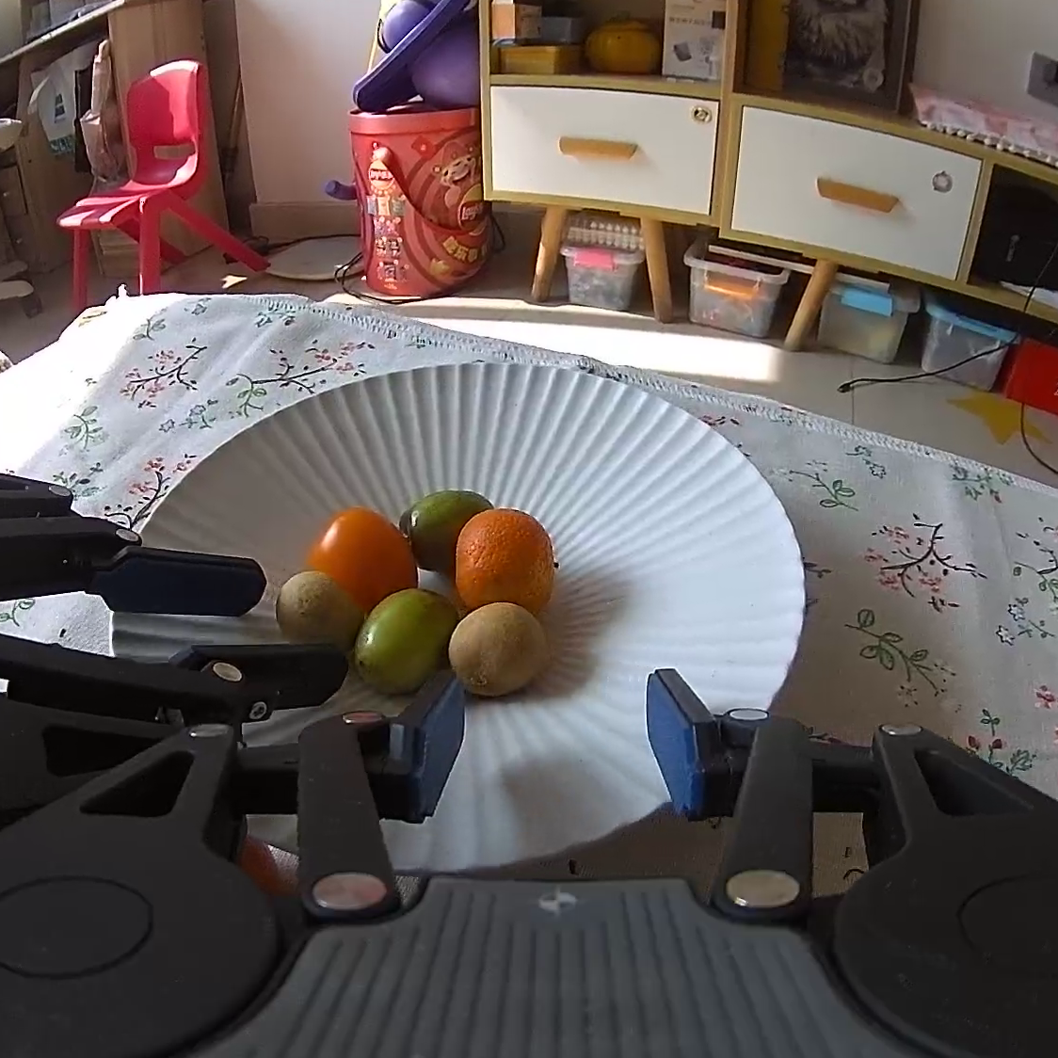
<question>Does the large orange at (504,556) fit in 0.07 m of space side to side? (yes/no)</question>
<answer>yes</answer>
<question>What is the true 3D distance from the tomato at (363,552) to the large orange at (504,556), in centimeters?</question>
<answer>about 4.5 cm</answer>
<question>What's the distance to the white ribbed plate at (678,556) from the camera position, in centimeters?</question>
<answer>about 22.2 cm</answer>
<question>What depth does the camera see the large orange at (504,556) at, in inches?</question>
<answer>about 8.1 in</answer>
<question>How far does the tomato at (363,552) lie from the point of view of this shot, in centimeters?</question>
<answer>about 21.1 cm</answer>
